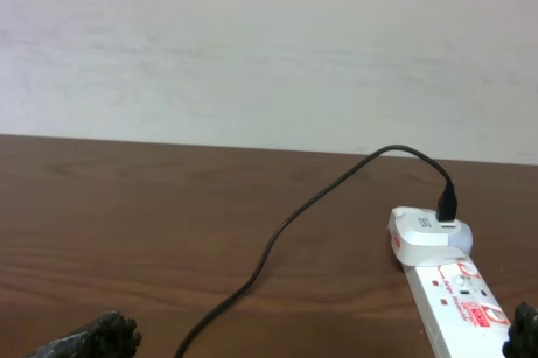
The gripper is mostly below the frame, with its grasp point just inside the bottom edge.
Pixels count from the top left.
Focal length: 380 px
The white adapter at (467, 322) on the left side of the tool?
No

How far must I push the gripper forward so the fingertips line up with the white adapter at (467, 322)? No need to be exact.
6 in

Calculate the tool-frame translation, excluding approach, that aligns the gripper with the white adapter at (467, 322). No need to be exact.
5 in right, 5 in down

